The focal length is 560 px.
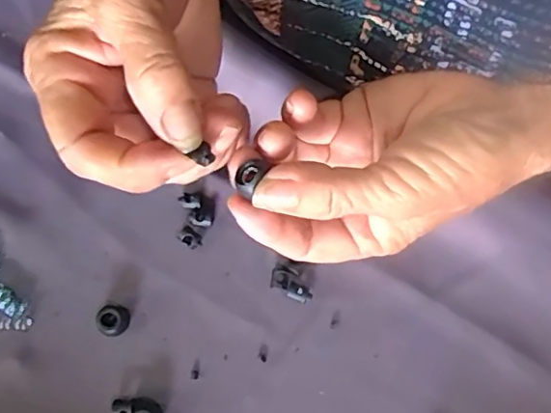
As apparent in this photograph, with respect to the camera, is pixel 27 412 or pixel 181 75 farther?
pixel 27 412

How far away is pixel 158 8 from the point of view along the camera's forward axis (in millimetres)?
200

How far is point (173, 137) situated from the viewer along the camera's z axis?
201mm

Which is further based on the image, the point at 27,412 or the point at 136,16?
the point at 27,412

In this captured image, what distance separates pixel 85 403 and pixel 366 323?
144mm

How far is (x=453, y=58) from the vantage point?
0.224 meters

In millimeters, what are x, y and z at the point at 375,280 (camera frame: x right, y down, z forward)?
(52, 38, 283)

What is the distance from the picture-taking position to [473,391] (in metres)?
0.269

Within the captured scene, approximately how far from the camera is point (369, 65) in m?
0.249

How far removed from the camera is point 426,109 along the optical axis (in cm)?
22.9

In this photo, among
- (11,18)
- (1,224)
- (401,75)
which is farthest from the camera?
(11,18)

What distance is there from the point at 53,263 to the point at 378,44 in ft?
0.644

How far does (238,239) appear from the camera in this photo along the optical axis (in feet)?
0.959

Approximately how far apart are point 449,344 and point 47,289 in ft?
0.677

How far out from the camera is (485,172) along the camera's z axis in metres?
0.206

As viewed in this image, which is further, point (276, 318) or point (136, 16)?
point (276, 318)

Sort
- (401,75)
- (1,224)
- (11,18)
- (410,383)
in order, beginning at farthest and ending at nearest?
(11,18) → (1,224) → (410,383) → (401,75)

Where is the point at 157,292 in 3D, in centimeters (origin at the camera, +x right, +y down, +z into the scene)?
(-6.1, 4.5, 29.0)

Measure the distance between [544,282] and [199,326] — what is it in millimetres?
175

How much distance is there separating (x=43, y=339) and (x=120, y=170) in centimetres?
13.2

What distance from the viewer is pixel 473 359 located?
0.890 ft

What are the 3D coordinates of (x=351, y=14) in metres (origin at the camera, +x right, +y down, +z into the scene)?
(0.034, -0.084, 0.243)

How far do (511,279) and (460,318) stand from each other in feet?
0.106
